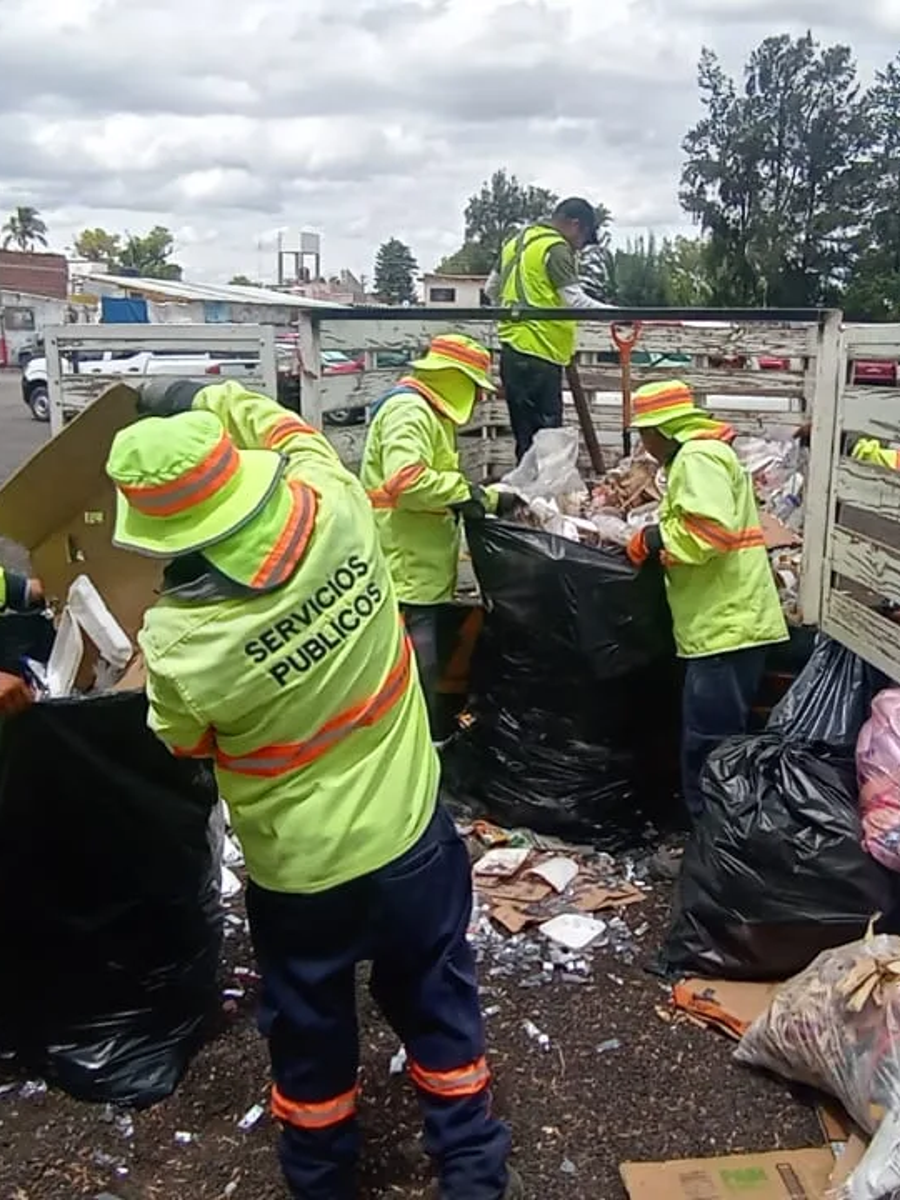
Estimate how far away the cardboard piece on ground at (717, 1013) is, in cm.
306.1
